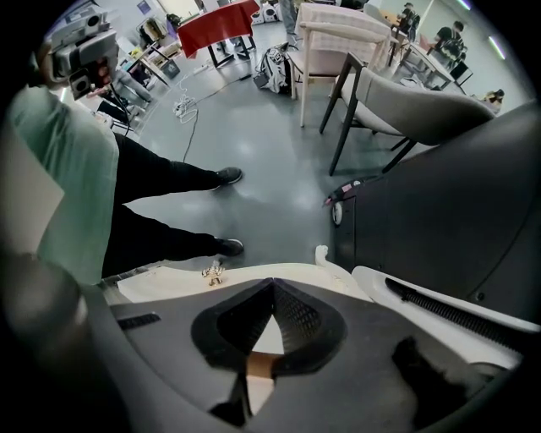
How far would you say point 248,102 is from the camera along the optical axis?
0.921 m

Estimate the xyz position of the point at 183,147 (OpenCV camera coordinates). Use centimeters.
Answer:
(-84.3, -64.3, 98.4)

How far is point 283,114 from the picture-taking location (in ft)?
2.859

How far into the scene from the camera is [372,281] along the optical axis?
1.181 feet

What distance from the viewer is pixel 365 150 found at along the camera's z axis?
77.4cm

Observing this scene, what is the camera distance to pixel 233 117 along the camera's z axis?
929 mm

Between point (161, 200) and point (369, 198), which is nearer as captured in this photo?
point (369, 198)

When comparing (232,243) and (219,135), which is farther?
(219,135)

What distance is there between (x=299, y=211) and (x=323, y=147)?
19.68 inches

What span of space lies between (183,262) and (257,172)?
3.050 feet

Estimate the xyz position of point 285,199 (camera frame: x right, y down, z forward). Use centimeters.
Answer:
(8.6, -10.7, 83.3)

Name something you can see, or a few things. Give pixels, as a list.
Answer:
- small brass knob [212, 271]

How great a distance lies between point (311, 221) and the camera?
0.803 metres

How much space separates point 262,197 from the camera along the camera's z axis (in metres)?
0.853

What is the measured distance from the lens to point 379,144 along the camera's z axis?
0.761 meters

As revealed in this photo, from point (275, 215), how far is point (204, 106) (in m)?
1.347

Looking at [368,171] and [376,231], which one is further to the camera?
[368,171]

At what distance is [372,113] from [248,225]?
0.874 metres
